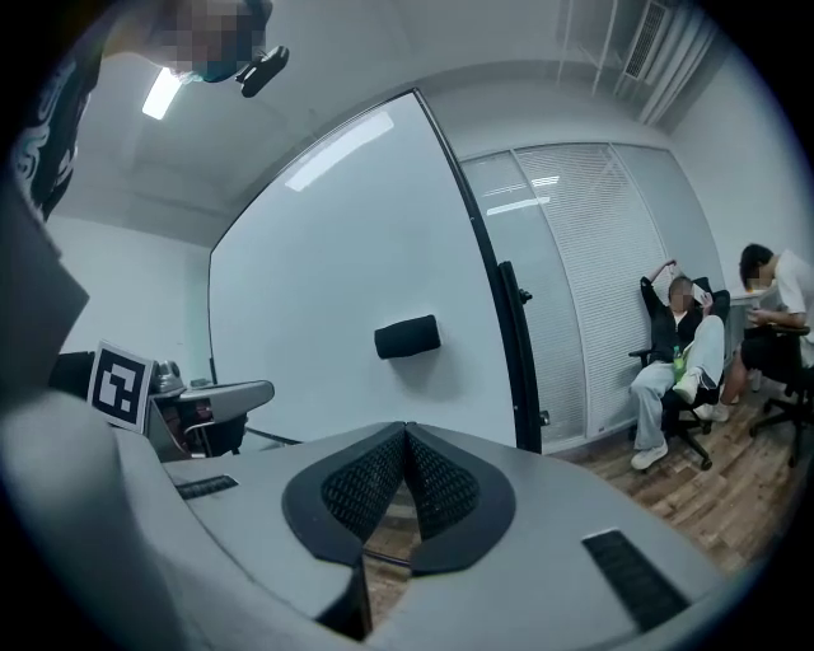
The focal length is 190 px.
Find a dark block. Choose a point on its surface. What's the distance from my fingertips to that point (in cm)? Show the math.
Where the fingertips would meet: at (394, 414), depth ≈ 10.7 cm
Dark block: at (408, 337), depth ≈ 29.0 cm
Forward = object depth − fingertip depth = 29.0 − 10.7 = 18.3 cm
Right of the fingertips ≈ 1.0 cm
Down from the fingertips ≈ -3.2 cm
Distance = √(forward² + right² + down²) = √(18.3² + 1.0² + (-3.2)²) = 18.6 cm
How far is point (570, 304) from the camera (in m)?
1.047
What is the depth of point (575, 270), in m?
1.029
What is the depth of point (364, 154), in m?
0.365
